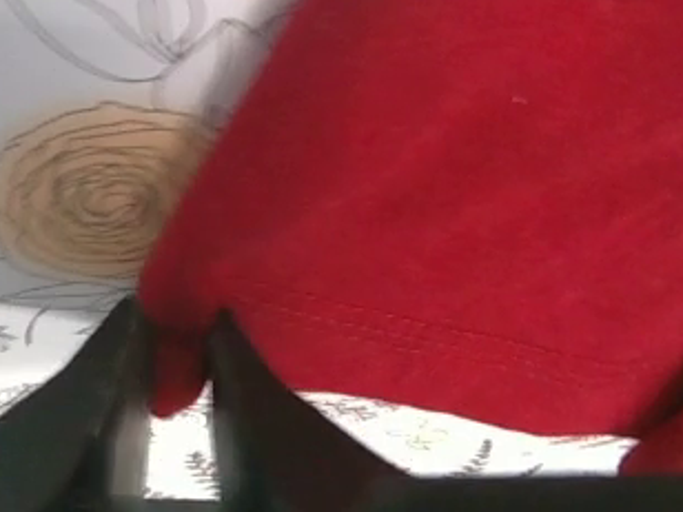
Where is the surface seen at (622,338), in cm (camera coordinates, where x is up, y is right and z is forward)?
(-1.5, 5.2, 17.6)

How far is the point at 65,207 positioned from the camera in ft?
0.395

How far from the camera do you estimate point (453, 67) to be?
0.357 feet

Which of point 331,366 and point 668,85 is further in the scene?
point 331,366

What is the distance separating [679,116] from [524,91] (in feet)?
0.081

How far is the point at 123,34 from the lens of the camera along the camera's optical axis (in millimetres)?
98

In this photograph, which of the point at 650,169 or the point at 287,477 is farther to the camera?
the point at 650,169

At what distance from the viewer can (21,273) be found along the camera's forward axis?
13.1 cm

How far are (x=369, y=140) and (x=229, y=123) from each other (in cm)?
1.9

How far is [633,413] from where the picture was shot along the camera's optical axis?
20.1 centimetres

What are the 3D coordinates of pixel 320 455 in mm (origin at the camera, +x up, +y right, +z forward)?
(-19, -2, 84)

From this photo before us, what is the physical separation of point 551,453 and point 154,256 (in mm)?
136

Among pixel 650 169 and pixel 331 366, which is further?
pixel 331 366

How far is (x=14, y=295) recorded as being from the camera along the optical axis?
13.6 cm

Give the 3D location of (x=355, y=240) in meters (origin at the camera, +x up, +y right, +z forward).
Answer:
(0.002, 0.002, 0.135)

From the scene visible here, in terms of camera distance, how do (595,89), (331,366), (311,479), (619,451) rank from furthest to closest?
1. (619,451)
2. (331,366)
3. (595,89)
4. (311,479)

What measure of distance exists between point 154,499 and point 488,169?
135mm

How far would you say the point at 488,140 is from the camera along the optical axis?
0.122 m

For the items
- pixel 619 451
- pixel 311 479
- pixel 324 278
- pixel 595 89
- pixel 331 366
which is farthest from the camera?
pixel 619 451

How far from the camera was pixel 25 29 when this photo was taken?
0.309 ft

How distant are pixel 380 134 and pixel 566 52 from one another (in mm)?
24

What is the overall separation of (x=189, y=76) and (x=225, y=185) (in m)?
0.019

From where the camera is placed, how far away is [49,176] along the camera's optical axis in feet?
0.375
